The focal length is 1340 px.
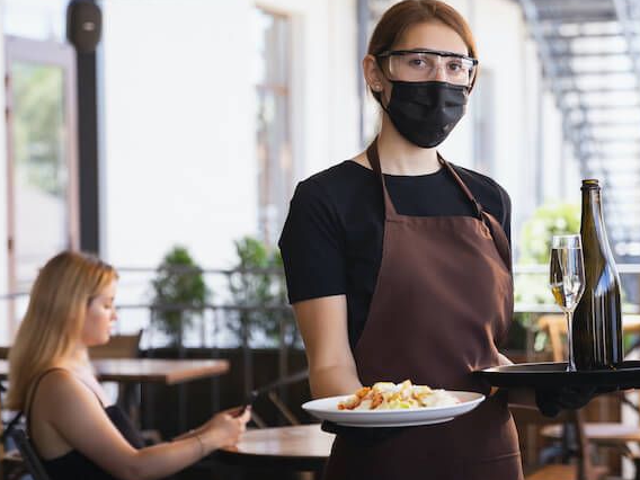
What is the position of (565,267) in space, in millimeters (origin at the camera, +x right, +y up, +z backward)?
(351, -39, -1907)

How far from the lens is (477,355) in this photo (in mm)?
1925

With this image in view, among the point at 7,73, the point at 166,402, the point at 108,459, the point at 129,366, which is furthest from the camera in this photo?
the point at 7,73

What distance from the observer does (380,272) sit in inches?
74.2

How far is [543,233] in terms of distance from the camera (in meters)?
7.19

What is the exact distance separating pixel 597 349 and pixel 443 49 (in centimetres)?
49

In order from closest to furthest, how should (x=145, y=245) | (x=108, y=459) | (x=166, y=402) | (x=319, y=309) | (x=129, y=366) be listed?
(x=319, y=309)
(x=108, y=459)
(x=129, y=366)
(x=166, y=402)
(x=145, y=245)

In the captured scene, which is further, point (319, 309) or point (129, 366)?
point (129, 366)

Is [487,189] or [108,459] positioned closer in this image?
[487,189]

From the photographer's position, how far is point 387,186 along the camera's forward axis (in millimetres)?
1948

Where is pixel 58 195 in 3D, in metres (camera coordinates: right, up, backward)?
(-1.75, 0.30, -9.03)

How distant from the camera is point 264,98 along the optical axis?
1216 cm

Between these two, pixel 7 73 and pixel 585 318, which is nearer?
pixel 585 318

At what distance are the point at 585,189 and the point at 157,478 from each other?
146cm

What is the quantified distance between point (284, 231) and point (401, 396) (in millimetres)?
309

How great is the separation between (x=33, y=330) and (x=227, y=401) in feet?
9.77

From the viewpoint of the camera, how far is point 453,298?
190 cm

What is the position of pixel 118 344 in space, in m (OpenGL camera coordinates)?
(-0.84, -0.43, -5.60)

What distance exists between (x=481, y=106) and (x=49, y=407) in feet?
40.6

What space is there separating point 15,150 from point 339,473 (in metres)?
7.08

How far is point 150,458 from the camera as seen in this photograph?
119 inches

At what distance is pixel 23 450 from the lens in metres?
2.90

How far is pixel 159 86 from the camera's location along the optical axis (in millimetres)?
10307
